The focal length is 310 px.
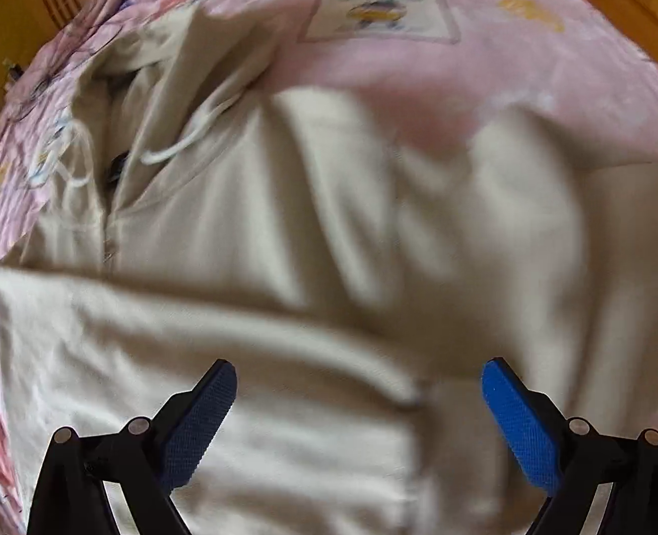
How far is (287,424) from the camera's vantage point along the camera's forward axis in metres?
0.14

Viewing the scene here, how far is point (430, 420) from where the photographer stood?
0.421 ft

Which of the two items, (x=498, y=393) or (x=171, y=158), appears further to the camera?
(x=171, y=158)

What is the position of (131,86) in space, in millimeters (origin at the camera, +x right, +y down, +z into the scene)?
(-239, -212, 264)

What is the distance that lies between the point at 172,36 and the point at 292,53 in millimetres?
156

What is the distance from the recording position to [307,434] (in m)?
0.13

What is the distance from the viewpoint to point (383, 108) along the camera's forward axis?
21.4 cm

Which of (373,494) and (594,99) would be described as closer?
(373,494)

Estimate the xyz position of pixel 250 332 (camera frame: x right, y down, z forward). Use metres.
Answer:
(-0.041, 0.033, 0.154)

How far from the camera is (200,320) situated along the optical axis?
16.2 cm

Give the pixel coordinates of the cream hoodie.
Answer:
(302, 253)

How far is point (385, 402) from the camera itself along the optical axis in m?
0.13

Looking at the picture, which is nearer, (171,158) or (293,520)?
(293,520)

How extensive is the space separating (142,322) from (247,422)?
0.300ft

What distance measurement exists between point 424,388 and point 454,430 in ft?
0.09

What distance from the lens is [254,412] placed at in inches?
5.54

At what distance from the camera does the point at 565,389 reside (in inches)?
4.54

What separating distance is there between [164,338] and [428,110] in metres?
0.24
